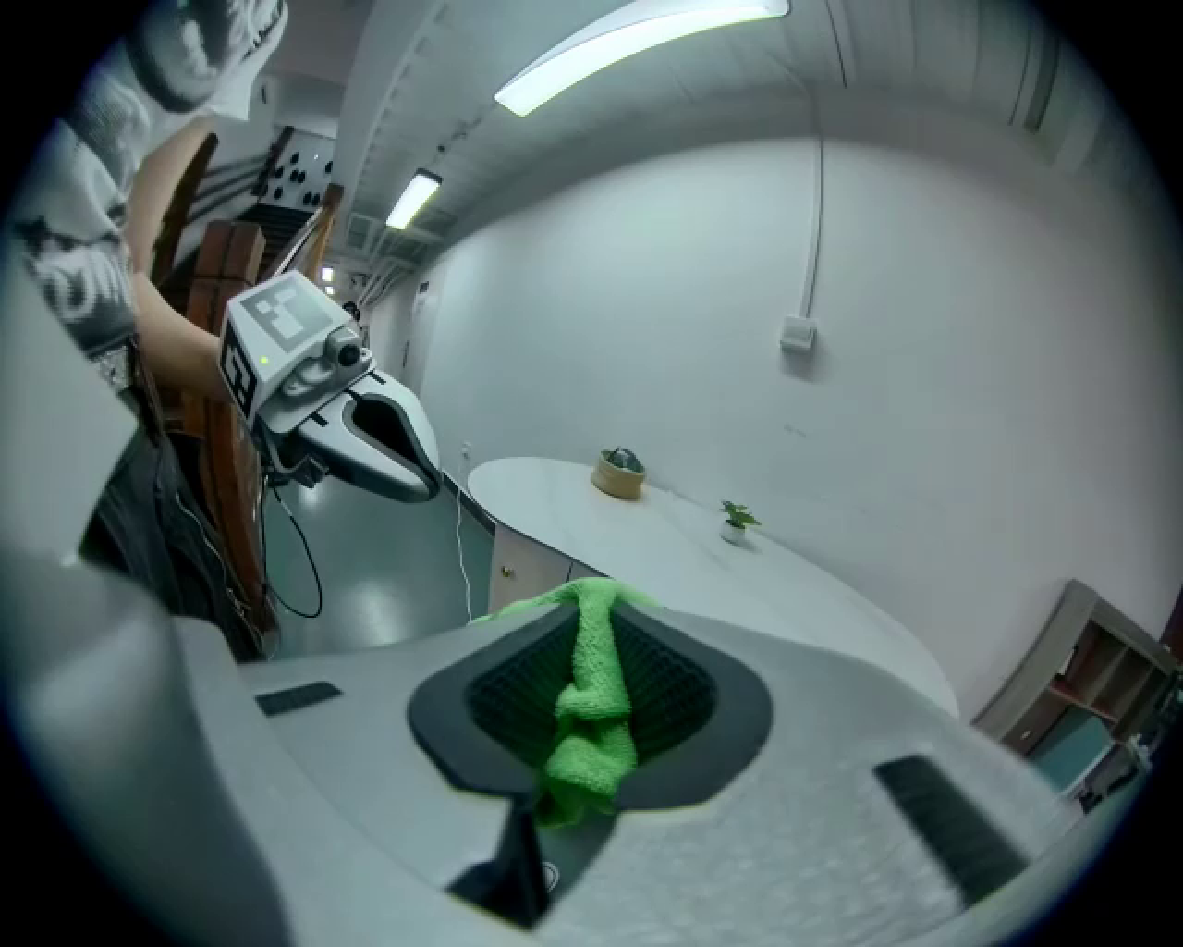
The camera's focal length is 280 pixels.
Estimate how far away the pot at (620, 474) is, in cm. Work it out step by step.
Actual size ≈ 13.3 cm
Edge pixels: (597, 464), (642, 482)
Size in the image = √((642 - 597)² + (482 - 464)²) = 48 px
Distance = focal length · actual size / size in the image = 280 · 13.3 / 48 = 77.6 cm
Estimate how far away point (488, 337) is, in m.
1.71
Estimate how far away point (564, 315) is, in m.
1.25
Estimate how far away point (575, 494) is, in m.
0.71
